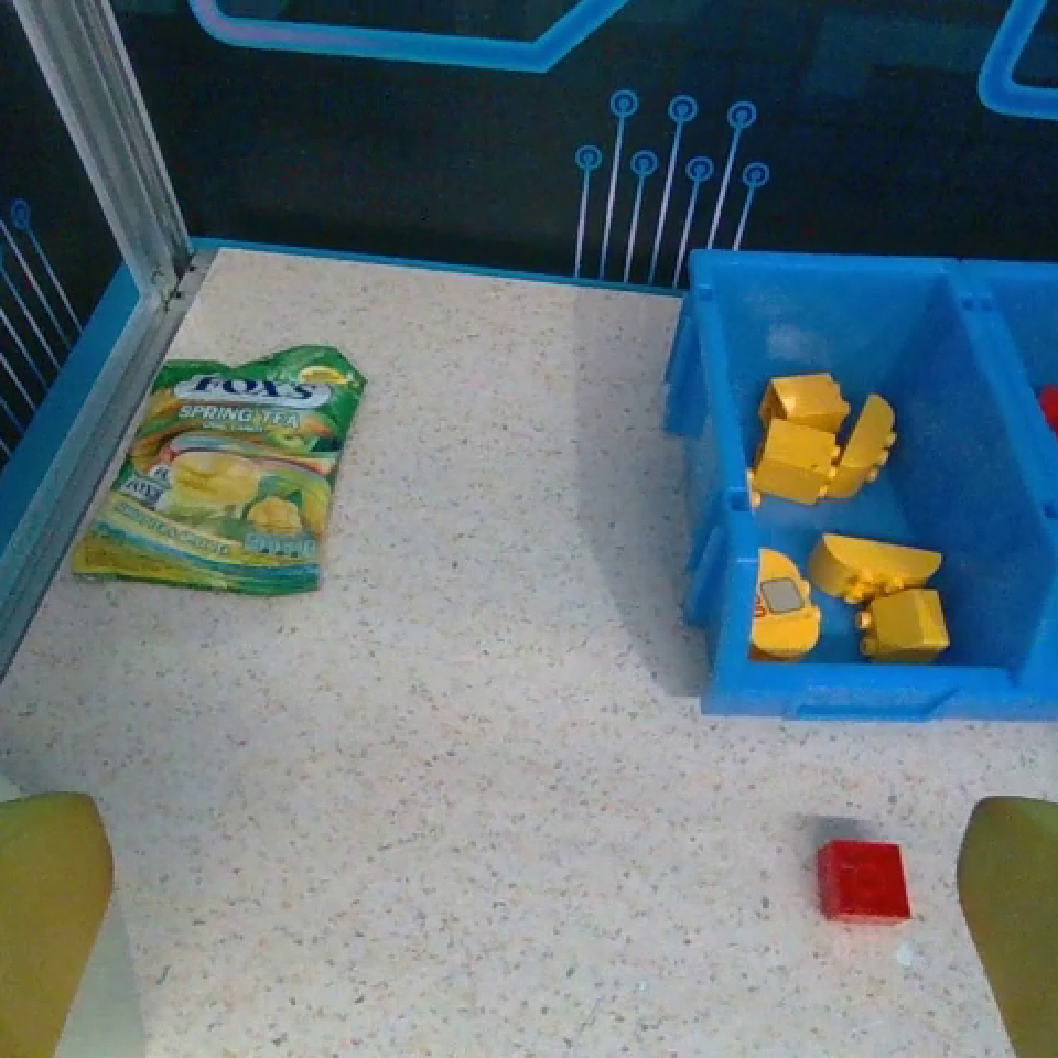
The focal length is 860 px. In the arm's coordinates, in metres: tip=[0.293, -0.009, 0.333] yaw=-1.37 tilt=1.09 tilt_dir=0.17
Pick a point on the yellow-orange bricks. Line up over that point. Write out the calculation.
Yellow-orange bricks: at (873, 567)
Spot straight below the gripper: (482, 1052)
Offset right in the picture ≈ 0.198 m
Offset up in the picture ≈ 0.221 m
Picture right, in the arm's axes = (cos(yaw), sin(yaw)) = (cos(-1.37), sin(-1.37)) = (0.199, -0.980)
Picture up, in the arm's axes = (-sin(yaw), cos(yaw)) = (0.980, 0.199)
Move = offset right · picture right + offset up · picture up = 0.198 · (0.199, -0.980) + 0.221 · (0.980, 0.199) = (0.256, -0.150) m
Target = tip + move = (0.293, -0.009) + (0.256, -0.150) = (0.549, -0.159) m
Distance to move = √(0.256² + (-0.150)²) = 0.297 m
Lined up already (within 0.02 m)? 0.297 ≥ 0.02, so no
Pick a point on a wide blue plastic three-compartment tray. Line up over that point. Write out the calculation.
Wide blue plastic three-compartment tray: at (851, 686)
Spot straight below the gripper: (482, 1052)
Offset right in the picture ≈ 0.164 m
Offset up in the picture ≈ 0.144 m
Picture right, in the arm's axes = (cos(yaw), sin(yaw)) = (cos(-1.37), sin(-1.37)) = (0.199, -0.980)
Picture up, in the arm's axes = (-sin(yaw), cos(yaw)) = (0.980, 0.199)
Move = offset right · picture right + offset up · picture up = 0.164 · (0.199, -0.980) + 0.144 · (0.980, 0.199) = (0.174, -0.132) m
Target = tip + move = (0.293, -0.009) + (0.174, -0.132) = (0.467, -0.141) m
Distance to move = √(0.174² + (-0.132)²) = 0.218 m
Lined up already (within 0.02 m)? 0.218 ≥ 0.02, so no
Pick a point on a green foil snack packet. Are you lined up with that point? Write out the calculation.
Green foil snack packet: at (225, 470)
Spot straight below the gripper: (482, 1052)
Offset right in the picture ≈ -0.156 m
Offset up in the picture ≈ 0.278 m
Picture right, in the arm's axes = (cos(yaw), sin(yaw)) = (cos(-1.37), sin(-1.37)) = (0.199, -0.980)
Picture up, in the arm's axes = (-sin(yaw), cos(yaw)) = (0.980, 0.199)
Move = offset right · picture right + offset up · picture up = -0.156 · (0.199, -0.980) + 0.278 · (0.980, 0.199) = (0.241, 0.208) m
Target = tip + move = (0.293, -0.009) + (0.241, 0.208) = (0.534, 0.199) m
Distance to move = √(0.241² + 0.208²) = 0.318 m
Lined up (within 0.02 m)? 0.318 ≥ 0.02, so no
